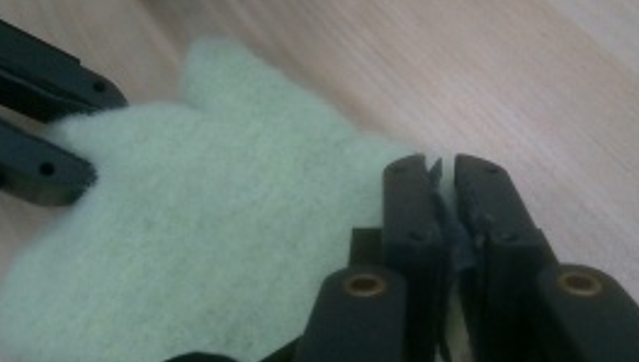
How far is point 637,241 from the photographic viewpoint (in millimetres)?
105

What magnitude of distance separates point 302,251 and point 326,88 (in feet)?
0.20

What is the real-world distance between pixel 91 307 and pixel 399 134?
76 millimetres

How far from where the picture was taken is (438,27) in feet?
0.46

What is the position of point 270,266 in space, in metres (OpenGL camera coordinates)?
(-0.008, -0.015, -0.095)

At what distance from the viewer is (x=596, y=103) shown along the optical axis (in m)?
0.12

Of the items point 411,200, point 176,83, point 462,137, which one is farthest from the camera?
point 176,83

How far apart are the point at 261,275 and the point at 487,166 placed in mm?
44

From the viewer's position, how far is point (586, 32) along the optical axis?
126 millimetres

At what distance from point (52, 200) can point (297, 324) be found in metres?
0.06

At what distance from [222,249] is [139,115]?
0.04m

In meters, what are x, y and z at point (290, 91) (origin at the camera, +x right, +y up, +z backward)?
(-0.006, 0.018, -0.110)

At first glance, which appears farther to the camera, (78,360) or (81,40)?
(81,40)

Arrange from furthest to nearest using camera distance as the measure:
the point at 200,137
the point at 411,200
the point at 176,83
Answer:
the point at 176,83
the point at 200,137
the point at 411,200

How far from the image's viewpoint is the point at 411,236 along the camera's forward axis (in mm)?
71

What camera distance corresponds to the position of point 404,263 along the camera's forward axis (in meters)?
0.07

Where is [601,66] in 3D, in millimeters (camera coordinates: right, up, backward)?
(70, 28, -122)

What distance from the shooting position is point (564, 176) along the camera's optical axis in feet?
0.38

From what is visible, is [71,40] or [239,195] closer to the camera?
[239,195]

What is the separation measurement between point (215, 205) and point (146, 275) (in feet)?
0.05

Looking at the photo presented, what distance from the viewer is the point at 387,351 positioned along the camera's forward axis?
0.06 m

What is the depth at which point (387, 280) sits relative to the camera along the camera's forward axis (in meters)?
0.07

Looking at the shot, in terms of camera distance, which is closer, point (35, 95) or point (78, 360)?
point (78, 360)
